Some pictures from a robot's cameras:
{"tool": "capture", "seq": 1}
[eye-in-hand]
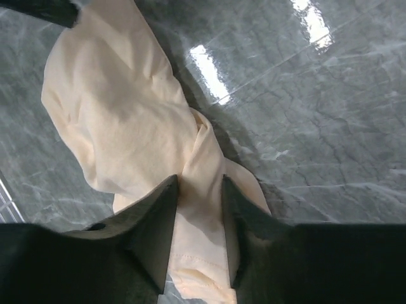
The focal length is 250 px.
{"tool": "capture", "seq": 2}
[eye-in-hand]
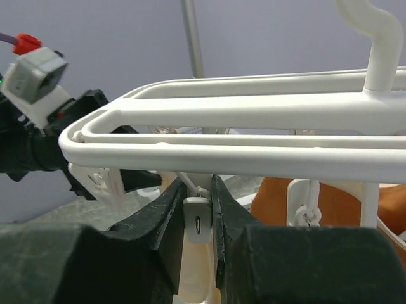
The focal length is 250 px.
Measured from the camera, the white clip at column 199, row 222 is 13 cm away.
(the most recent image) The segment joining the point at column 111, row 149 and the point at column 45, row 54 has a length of 18 cm.
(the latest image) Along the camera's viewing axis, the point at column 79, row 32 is 66 cm out.
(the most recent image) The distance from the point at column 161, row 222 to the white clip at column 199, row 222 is 5 cm.
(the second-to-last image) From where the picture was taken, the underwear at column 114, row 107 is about 14 cm away.
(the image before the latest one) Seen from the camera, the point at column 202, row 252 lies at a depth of 17 cm.
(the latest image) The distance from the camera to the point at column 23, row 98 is 23 cm.
